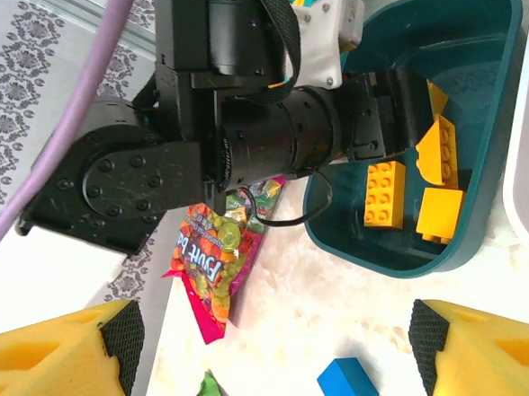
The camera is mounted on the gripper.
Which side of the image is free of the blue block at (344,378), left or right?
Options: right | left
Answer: left
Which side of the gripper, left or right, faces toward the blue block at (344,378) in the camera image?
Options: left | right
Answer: right
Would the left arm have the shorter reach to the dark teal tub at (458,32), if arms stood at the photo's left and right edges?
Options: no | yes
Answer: no
